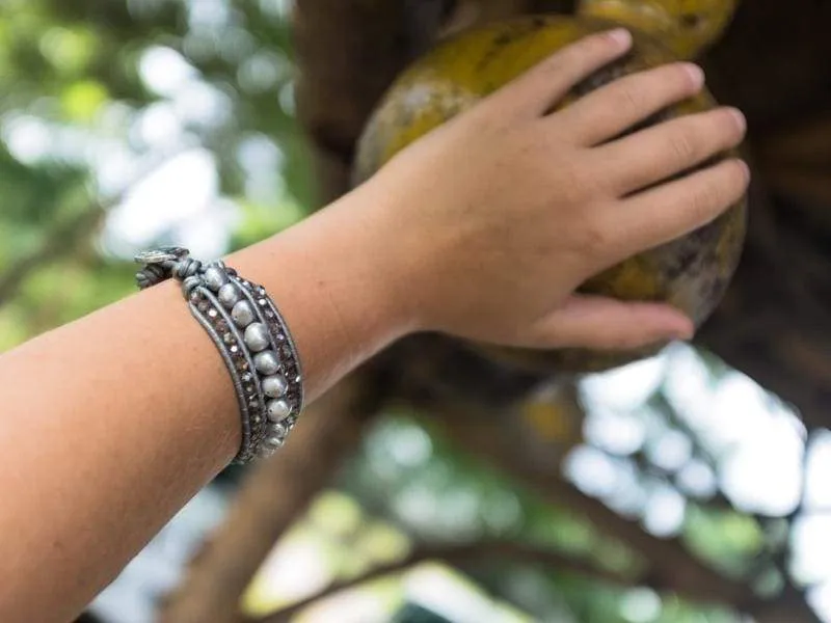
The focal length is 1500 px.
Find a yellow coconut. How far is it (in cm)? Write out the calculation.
Position in the image: (506, 59)
Edges: (453, 37), (712, 308)
Apparent span = sqrt((712 - 453)^2 + (308 - 37)^2) = 375 px
Physical span ≈ 17.5 cm
Distance = focal length * physical span / apparent span = 1500 * 17.5 / 375 = 70.0 cm
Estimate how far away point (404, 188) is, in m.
0.680
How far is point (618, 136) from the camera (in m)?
0.692
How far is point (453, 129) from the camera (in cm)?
68.2
